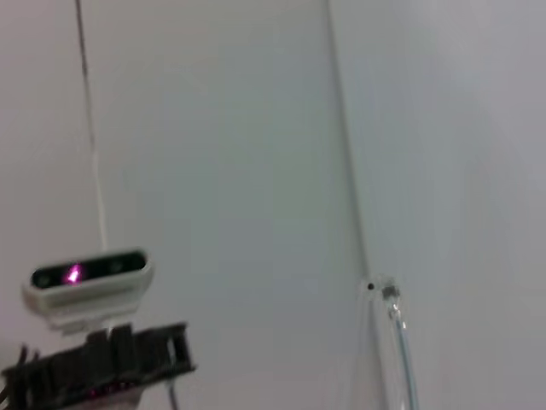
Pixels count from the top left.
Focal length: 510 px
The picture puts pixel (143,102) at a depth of 26.3 in.
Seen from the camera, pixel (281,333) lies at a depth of 27.6 in.
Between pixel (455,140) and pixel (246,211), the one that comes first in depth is pixel (455,140).
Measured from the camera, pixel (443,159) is 23.0 in away.
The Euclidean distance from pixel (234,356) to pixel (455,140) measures 15.1 in.
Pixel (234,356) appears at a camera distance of 26.6 in.
